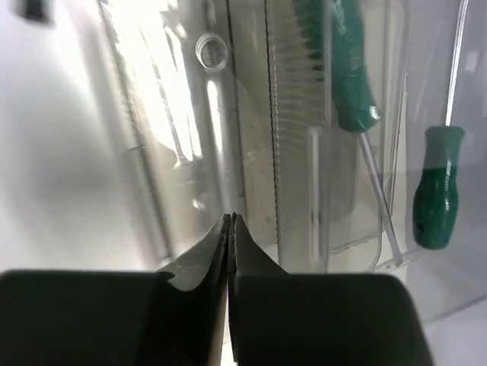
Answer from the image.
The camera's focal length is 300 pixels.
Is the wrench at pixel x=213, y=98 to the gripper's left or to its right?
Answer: left
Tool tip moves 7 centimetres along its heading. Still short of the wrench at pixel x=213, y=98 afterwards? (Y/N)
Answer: Y
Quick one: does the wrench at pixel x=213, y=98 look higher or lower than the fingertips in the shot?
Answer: higher
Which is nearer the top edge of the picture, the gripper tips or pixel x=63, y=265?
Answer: the gripper tips
